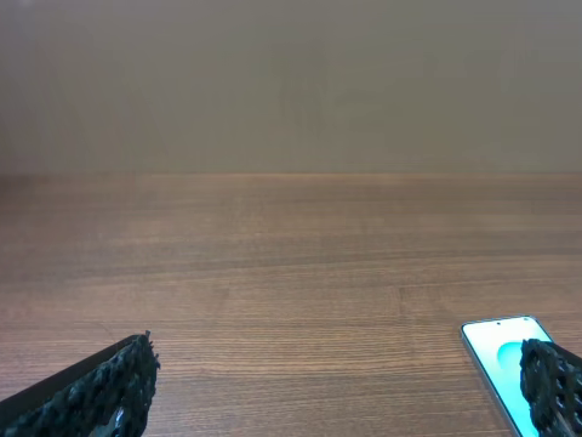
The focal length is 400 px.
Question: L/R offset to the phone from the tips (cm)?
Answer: Right by 12.2 centimeters

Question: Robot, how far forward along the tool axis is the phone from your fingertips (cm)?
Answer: 17.4 centimeters

